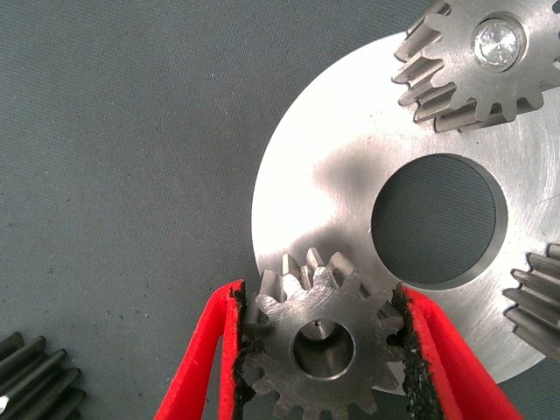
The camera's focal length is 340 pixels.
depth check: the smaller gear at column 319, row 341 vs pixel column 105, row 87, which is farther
pixel column 105, row 87
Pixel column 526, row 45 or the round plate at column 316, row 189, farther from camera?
the round plate at column 316, row 189
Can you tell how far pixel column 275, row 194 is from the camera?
roughly 12.2 centimeters
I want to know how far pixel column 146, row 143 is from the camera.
roughly 12.6 centimeters
